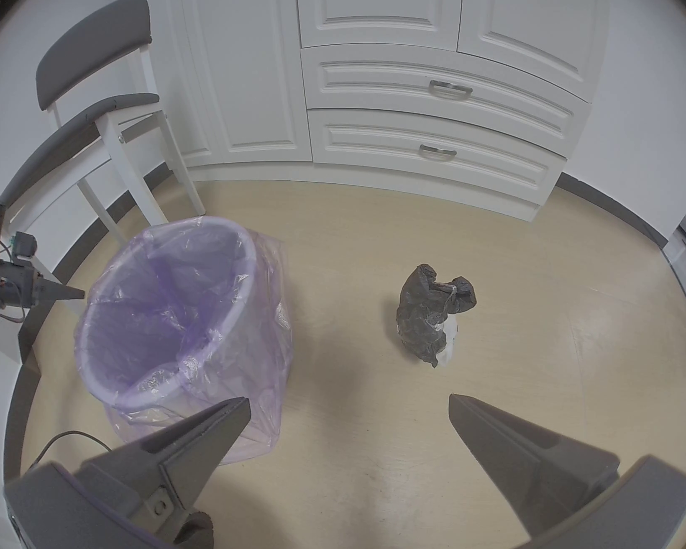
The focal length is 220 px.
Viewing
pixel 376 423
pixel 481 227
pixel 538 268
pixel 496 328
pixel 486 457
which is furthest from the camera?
pixel 481 227

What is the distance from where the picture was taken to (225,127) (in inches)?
26.21

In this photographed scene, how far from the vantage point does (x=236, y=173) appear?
2.732 feet

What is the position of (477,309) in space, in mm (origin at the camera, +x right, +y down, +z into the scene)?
(289, 71, 415)

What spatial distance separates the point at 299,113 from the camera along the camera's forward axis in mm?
588

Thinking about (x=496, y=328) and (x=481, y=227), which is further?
(x=481, y=227)

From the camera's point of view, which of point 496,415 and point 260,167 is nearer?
point 496,415

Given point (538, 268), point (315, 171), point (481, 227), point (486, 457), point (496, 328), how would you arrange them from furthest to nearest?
1. point (315, 171)
2. point (481, 227)
3. point (538, 268)
4. point (496, 328)
5. point (486, 457)

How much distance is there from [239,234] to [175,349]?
0.203 m

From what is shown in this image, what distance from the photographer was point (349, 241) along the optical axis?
56.3 cm

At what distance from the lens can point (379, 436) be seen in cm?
27.8

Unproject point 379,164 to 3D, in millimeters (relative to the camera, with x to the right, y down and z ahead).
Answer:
(116, -357, 663)

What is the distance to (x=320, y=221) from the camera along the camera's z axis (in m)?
0.626

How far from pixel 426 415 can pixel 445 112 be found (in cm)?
69.9

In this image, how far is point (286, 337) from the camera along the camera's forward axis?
21.9cm

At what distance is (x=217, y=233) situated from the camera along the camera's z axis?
0.225 meters

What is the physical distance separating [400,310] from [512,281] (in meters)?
0.377

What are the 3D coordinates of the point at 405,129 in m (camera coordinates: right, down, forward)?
(0.178, -0.417, 0.550)

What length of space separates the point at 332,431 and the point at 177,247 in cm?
34.7

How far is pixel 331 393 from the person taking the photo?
1.073 ft

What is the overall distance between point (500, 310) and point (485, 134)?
47.6cm

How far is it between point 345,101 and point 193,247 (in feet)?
1.881

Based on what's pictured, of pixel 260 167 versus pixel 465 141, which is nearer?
pixel 465 141
